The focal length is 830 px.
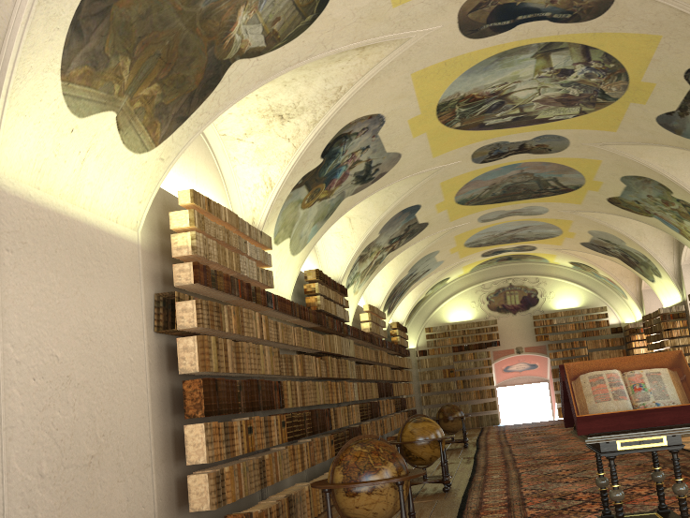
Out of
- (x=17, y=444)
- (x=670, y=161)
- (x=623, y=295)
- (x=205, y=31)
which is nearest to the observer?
(x=17, y=444)

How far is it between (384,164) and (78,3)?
35.6 feet

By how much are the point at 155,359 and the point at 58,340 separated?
2.58m

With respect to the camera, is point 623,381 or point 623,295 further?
point 623,295

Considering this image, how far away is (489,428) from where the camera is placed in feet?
116

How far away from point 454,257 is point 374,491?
25444 mm

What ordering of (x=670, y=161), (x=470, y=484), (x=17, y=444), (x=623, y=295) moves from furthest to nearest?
(x=623, y=295)
(x=670, y=161)
(x=470, y=484)
(x=17, y=444)

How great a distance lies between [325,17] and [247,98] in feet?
8.84

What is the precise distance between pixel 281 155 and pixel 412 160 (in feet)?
16.8

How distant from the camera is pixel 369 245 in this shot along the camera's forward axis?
23112 mm

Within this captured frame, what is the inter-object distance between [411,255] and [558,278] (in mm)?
12376

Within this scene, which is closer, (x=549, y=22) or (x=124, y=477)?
(x=124, y=477)

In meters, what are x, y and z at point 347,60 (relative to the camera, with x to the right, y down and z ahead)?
(0.05, -3.10, 12.99)

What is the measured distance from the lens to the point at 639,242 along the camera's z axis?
93.2 feet

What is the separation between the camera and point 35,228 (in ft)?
26.6

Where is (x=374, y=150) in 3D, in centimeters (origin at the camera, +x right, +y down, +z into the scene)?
(61, -221, 1688)

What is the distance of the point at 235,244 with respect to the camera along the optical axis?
41.3 ft

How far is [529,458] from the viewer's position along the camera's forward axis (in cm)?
1952

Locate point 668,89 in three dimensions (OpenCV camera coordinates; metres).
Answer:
(6.20, -3.25, 15.58)

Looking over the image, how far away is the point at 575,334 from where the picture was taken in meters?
37.6

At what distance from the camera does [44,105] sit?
800 centimetres

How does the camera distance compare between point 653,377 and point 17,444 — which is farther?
point 653,377

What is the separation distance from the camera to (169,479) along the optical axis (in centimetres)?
1071
